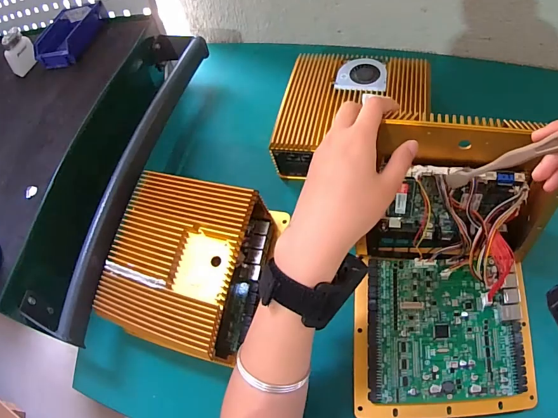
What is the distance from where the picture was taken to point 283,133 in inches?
17.69

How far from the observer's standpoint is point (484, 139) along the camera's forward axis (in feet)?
0.98

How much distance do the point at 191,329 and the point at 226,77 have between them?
1.348 feet

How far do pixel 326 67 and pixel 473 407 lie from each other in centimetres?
43.6

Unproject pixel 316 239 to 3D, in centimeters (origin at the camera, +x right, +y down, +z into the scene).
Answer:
(2.6, 2.1, 26.7)

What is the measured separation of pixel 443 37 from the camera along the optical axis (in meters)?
0.53

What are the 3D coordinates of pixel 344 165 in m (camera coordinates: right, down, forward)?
(0.046, -0.031, 0.274)

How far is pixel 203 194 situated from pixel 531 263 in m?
0.37

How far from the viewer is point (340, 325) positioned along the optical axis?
385 mm

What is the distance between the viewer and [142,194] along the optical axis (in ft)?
1.47

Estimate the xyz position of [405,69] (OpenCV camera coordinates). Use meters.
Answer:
(0.157, -0.180, 0.458)

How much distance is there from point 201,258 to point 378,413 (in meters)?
0.23

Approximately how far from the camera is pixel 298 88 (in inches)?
18.61

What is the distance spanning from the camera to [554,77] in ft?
1.68

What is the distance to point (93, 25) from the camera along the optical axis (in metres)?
0.56

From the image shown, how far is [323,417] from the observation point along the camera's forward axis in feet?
1.12

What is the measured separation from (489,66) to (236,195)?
463 mm
